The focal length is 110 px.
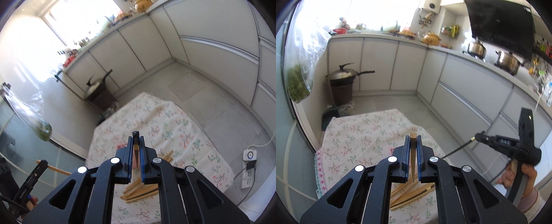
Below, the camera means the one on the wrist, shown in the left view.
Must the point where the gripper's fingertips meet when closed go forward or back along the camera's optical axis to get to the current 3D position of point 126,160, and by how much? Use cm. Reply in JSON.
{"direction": "back", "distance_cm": 4.7}

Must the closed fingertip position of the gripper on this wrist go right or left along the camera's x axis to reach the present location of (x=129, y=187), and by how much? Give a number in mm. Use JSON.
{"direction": "left", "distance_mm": 27}

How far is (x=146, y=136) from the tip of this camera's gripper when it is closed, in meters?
0.344

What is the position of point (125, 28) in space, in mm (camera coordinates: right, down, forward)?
(-116, -940, 874)

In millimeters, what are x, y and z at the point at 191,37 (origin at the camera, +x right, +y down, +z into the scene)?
(410, -574, 556)

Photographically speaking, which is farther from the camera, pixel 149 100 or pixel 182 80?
pixel 182 80

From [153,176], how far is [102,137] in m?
0.600

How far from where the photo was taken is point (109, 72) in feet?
2.883

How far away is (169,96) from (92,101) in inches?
30.95

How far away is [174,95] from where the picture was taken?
898 mm

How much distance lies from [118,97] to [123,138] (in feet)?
3.292

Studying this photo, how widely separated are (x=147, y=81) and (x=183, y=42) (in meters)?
0.683

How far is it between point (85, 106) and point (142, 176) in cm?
124.5

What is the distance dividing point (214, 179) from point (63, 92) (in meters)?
1.271

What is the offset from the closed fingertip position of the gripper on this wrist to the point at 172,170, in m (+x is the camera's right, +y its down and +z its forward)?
(0.025, 0.005, -0.062)

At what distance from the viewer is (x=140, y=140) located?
0.116 meters

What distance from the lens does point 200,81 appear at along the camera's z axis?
0.811m

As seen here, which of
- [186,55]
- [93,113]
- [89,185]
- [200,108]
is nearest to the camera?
[89,185]

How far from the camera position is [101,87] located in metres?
1.019

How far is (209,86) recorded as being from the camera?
722mm

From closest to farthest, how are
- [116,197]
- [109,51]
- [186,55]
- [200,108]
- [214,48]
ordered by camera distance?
[116,197]
[214,48]
[200,108]
[186,55]
[109,51]

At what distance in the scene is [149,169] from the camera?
0.244 feet

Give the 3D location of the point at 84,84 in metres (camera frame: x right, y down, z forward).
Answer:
(-0.653, -0.380, 1.197)

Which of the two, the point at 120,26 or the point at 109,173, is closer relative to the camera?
the point at 109,173

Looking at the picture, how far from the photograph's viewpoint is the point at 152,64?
123.2cm

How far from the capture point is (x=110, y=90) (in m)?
1.348

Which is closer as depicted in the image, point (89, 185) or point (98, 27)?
point (89, 185)
